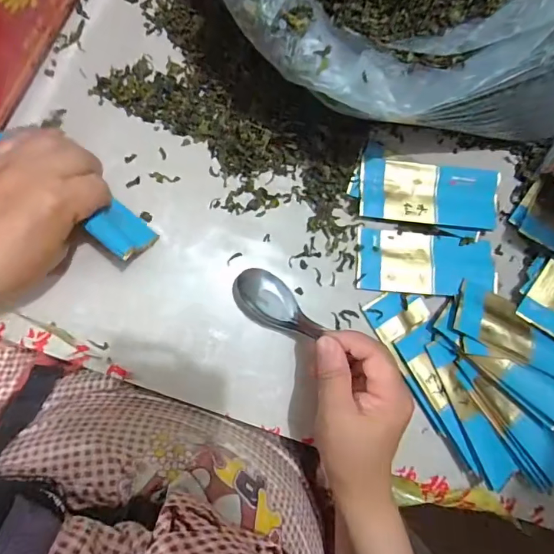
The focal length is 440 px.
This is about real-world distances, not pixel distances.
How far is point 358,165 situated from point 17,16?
10.70 inches

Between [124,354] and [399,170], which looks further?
[399,170]

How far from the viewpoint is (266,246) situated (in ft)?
1.215

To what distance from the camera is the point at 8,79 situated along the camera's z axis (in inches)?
12.49

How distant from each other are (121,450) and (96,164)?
194mm

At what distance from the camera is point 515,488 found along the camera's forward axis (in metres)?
0.392

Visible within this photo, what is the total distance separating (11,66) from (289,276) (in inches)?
10.03

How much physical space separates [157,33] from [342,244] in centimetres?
23.6

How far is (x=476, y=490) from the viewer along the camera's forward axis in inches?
15.09

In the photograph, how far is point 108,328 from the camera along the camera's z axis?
0.338 meters

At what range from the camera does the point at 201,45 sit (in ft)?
1.221

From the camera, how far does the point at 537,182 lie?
417mm

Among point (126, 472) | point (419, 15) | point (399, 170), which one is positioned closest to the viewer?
point (126, 472)

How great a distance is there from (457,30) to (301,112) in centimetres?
13.0

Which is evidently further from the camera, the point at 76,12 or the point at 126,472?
the point at 76,12

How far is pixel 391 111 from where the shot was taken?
30.4cm

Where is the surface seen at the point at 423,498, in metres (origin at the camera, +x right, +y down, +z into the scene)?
(0.122, 0.184, 0.367)

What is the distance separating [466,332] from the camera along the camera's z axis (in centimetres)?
36.6

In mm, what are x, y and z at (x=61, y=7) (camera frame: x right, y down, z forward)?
(-165, -207, 339)

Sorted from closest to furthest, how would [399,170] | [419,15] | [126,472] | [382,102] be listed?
1. [126,472]
2. [382,102]
3. [419,15]
4. [399,170]

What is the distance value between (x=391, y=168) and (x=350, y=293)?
11.8cm

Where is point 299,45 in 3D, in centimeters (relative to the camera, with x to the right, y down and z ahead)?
(1.5, -15.4, 29.5)

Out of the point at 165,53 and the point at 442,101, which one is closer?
the point at 442,101
